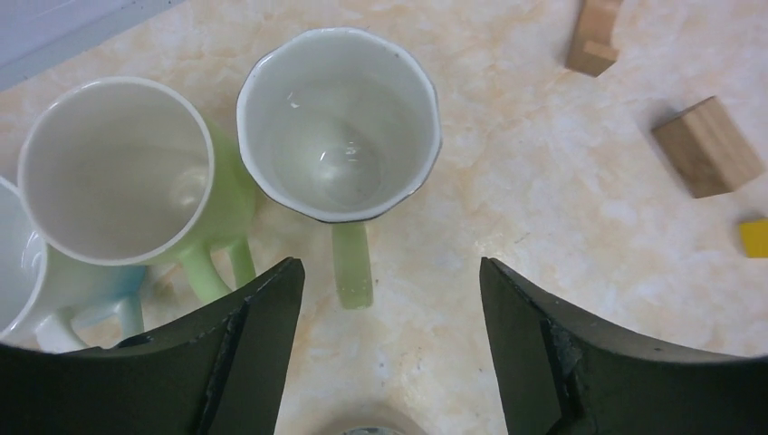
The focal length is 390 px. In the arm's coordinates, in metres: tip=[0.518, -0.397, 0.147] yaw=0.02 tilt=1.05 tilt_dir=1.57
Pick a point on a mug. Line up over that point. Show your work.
Mug: at (318, 88)
Where the gripper would land: (382, 277)
Error right in the image ≈ -0.032 m
Error up in the image ≈ 0.083 m
Image right, in the arm's axes = (cos(yaw), sin(yaw)) = (cos(0.02), sin(0.02)) = (1.000, 0.020)
Image up, in the arm's axes = (-sin(yaw), cos(yaw)) = (-0.020, 1.000)
Move = error right * image right + error up * image up = -0.032 * (1.000, 0.020) + 0.083 * (-0.020, 1.000) = (-0.034, 0.082) m
New position = tip + move = (0.518, -0.397) + (-0.034, 0.082) = (0.484, -0.315) m
Length of the move = sqrt((-0.034)^2 + 0.082^2) = 0.089 m
Lined up to begin with (within 0.02 m)? 0.089 >= 0.02, so no
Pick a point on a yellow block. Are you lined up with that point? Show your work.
Yellow block: at (750, 230)
Where the gripper would land: (382, 277)
Error right in the image ≈ 0.258 m
Error up in the image ≈ 0.034 m
Image right, in the arm's axes = (cos(yaw), sin(yaw)) = (cos(0.02), sin(0.02)) = (1.000, 0.020)
Image up, in the arm's axes = (-sin(yaw), cos(yaw)) = (-0.020, 1.000)
Move = error right * image right + error up * image up = 0.258 * (1.000, 0.020) + 0.034 * (-0.020, 1.000) = (0.257, 0.039) m
New position = tip + move = (0.518, -0.397) + (0.257, 0.039) = (0.775, -0.358) m
Length of the move = sqrt(0.257^2 + 0.039^2) = 0.260 m
Lined up (within 0.02 m)? 0.260 >= 0.02, so no
